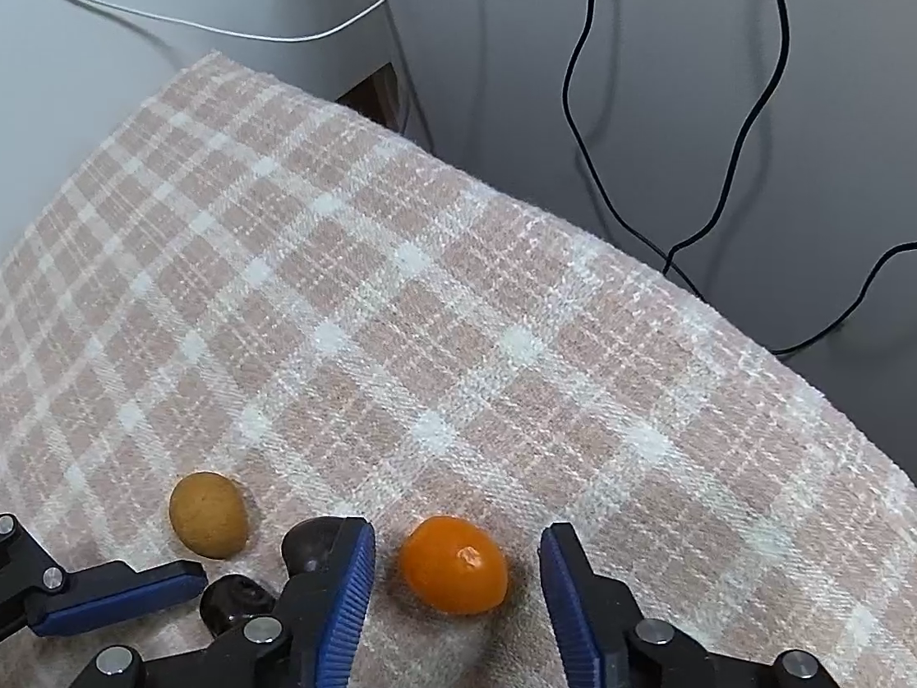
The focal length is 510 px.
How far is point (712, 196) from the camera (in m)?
0.300
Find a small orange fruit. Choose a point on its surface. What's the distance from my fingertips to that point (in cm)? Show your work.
Where the fingertips would meet: pixel (456, 545), depth ≈ 12.9 cm
Small orange fruit: pixel (450, 564), depth ≈ 12.0 cm
Ahead = object depth - fingertip depth = 12.0 - 12.9 = -0.9 cm
Right of the fingertips ≈ -0.1 cm
Down from the fingertips ≈ 0.2 cm
Total distance = √(ahead² + right² + down²) = √((-0.9)² + (-0.1)² + 0.2²) = 0.9 cm
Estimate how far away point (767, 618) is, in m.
0.118
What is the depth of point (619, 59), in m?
0.259
